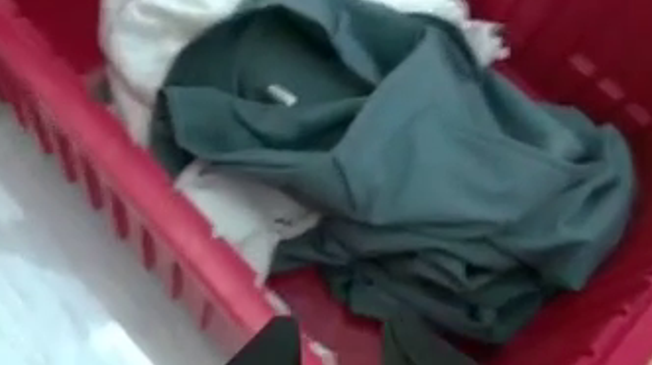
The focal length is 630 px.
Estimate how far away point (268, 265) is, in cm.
46.8
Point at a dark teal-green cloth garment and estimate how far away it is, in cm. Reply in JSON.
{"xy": [328, 97], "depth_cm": 47.9}
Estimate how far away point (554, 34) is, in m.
0.560
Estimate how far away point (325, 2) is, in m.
0.471
